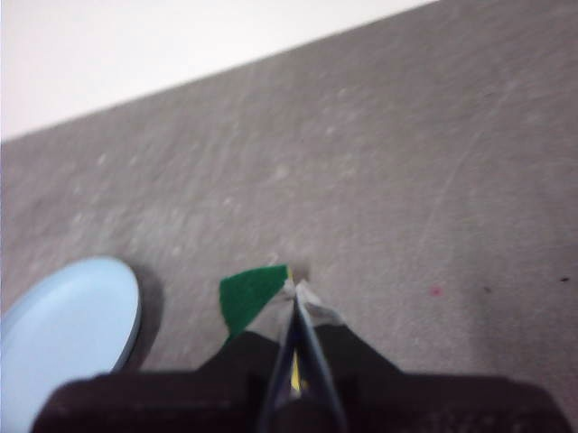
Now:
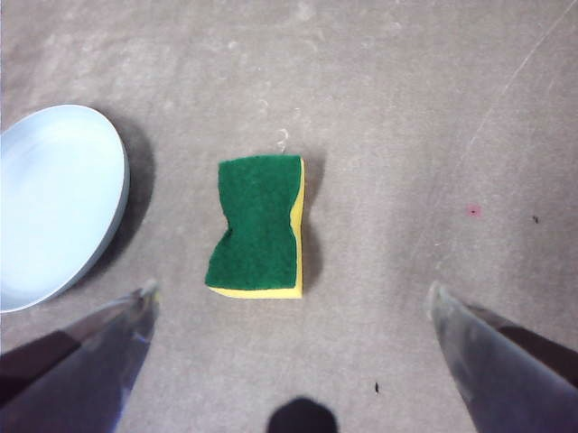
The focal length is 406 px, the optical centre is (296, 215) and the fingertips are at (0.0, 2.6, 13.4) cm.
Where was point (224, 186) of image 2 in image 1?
[224, 298]
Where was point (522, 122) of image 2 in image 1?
[457, 220]
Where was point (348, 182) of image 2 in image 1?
[330, 285]
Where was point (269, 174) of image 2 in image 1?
[262, 282]
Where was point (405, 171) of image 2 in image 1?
[375, 270]
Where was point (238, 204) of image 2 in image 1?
[238, 310]
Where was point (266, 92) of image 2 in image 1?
[257, 229]
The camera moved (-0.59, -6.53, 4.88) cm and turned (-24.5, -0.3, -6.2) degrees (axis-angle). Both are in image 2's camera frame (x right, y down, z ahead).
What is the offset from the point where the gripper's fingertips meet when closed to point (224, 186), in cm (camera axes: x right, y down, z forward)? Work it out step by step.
Same point in image 1: (224, 298)
Lens distortion: small
Without the rotation = (224, 298) rotated by (24.5, 0.3, 6.2) degrees = (227, 114)
Shift in y = 114 - 186 = -72 px
Pixels from centre = 114 - 215 = -101 px
Depth = (focal length · move down - pixels from centre · move ahead) / shift = (406 · (-6.53) - (-101) · 4.88) / (-72) = (-2651.18 - (-492.88)) / (-72) = -2158.3 / (-72) = 30.0 cm
Right of the camera = (x - centre x) · depth / focal length = (224 - 296) · 30.0 / 406 = -5.3 cm
Down from the camera = (y - centre y) · depth / focal length = (186 - 215) · 30.0 / 406 = -2.1 cm
Offset = (right, down, depth) - fingertips = (-5.3, -2.1, 30.0) - (0.0, 2.6, 13.4) = (-5.3, -4.7, 16.6) cm
Would closing now pinch that exact spot? no
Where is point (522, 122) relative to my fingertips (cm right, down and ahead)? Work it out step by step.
Same point in image 1: (457, 220)
Lens distortion: small
Without the rotation = (457, 220) rotated by (24.5, 0.3, 6.2) degrees = (481, 56)
Shift in y = 56 - 122 = -66 px
Pixels from centre = 56 - 215 = -159 px
Depth = (focal length · move down - pixels from centre · move ahead) / shift = (406 · (-6.53) - (-159) · 4.88) / (-66) = (-2651.18 - (-775.92)) / (-66) = -1875.26 / (-66) = 28.4 cm
Right of the camera ≈ 15.7 cm
Down from the camera ≈ -6.5 cm
Offset = (right, down, depth) - fingertips = (15.7, -6.5, 28.4) - (0.0, 2.6, 13.4) = (15.7, -9.1, 15.0) cm
Would closing now pinch that exact spot? no
